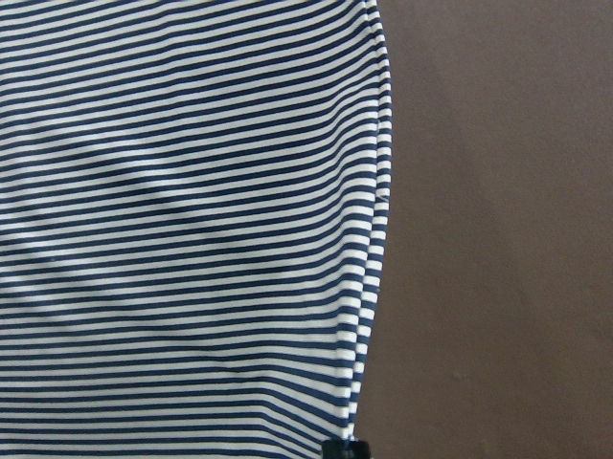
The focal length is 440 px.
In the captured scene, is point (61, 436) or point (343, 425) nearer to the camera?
point (343, 425)

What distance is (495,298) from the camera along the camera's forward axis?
21.2 centimetres

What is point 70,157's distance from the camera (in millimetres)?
243

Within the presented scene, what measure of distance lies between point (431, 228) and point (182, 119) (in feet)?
0.467

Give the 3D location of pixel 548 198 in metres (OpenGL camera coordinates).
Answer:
(0.113, 0.014, -0.208)

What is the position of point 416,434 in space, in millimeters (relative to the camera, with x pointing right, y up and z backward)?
(54, -102, -219)

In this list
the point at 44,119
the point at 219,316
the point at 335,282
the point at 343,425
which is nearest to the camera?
the point at 343,425

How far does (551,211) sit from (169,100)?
0.202m

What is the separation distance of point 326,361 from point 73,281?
5.67 inches

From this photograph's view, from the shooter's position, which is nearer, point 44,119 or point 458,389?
point 458,389

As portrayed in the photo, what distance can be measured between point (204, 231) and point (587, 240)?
0.184 meters

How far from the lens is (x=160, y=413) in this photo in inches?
8.52

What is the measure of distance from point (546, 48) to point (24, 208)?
0.283 meters

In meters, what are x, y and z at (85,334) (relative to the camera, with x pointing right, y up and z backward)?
(-0.116, -0.055, -0.230)

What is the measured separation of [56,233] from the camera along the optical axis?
24.2cm

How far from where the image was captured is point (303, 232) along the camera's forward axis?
21.9 centimetres

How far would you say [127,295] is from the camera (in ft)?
0.752

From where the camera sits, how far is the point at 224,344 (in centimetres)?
21.7

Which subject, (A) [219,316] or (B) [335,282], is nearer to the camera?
(B) [335,282]

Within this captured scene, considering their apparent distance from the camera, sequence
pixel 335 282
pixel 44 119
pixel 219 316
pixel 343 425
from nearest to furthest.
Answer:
pixel 343 425, pixel 335 282, pixel 219 316, pixel 44 119

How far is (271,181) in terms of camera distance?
228 mm

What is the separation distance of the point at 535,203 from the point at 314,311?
116 millimetres

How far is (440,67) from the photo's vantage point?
216mm
